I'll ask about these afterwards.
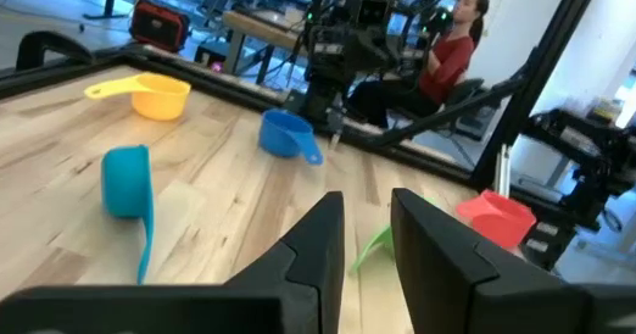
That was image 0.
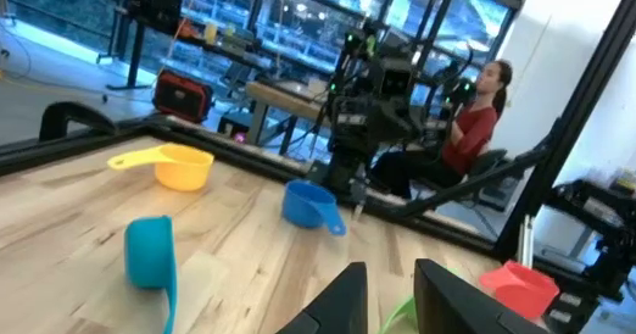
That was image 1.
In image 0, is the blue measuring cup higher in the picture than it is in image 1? yes
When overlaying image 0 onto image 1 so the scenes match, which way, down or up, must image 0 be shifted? down
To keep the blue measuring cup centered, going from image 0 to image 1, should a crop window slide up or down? down
